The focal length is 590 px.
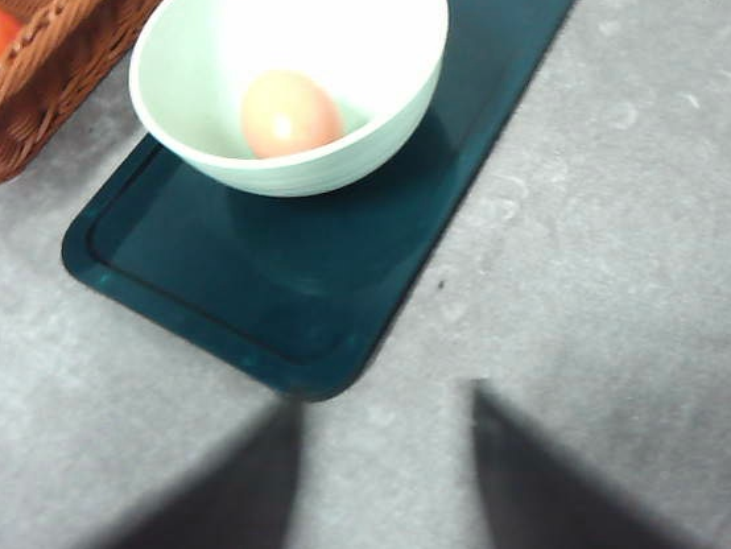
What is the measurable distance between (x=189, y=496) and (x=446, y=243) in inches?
7.52

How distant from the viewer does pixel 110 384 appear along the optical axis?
26.0cm

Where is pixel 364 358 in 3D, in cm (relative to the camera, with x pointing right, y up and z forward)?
(0.0, -3.3, 23.9)

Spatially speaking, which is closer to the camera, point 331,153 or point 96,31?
point 331,153

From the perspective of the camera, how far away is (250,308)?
26.0 centimetres

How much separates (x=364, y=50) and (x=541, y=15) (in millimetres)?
93

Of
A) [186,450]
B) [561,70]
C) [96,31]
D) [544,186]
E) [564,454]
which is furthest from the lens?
[96,31]

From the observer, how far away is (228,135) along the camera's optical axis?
0.281 m

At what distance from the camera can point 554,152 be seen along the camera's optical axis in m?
0.269

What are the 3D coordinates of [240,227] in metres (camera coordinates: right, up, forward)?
(-0.058, 0.022, 0.280)

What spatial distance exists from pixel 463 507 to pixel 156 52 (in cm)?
22.1

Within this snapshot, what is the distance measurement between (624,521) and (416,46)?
0.226m

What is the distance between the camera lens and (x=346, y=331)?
0.806 feet

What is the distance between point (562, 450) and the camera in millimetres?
215

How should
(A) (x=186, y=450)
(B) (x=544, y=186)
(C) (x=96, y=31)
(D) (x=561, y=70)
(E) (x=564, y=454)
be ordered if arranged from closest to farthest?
(E) (x=564, y=454) < (A) (x=186, y=450) < (B) (x=544, y=186) < (D) (x=561, y=70) < (C) (x=96, y=31)

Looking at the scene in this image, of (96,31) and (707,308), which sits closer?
(707,308)

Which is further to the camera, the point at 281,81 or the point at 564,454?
the point at 281,81

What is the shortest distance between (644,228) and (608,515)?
19.6 centimetres

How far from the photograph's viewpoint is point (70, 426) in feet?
0.836

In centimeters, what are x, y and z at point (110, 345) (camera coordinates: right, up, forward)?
(-11.2, -3.1, 26.8)

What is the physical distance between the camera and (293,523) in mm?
97

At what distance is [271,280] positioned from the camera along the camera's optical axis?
10.38 inches

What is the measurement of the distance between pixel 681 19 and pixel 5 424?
362 millimetres
